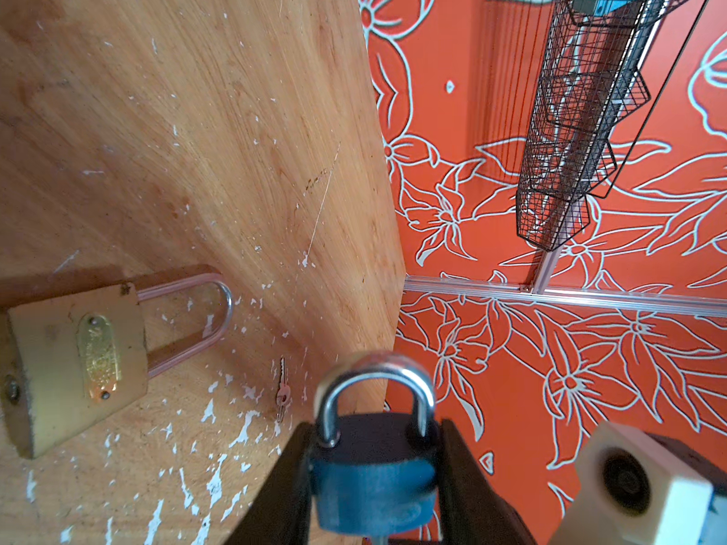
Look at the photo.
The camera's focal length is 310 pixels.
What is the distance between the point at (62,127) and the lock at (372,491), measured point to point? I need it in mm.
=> I'd say 179 millimeters.
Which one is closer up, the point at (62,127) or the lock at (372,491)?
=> The lock at (372,491) is the nearer one.
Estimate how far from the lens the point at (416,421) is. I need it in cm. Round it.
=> 8 centimeters, roughly.
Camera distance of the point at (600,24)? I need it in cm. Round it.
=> Close to 39 centimeters.
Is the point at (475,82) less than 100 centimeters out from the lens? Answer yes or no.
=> yes
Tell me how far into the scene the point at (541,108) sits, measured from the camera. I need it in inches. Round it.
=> 20 inches.
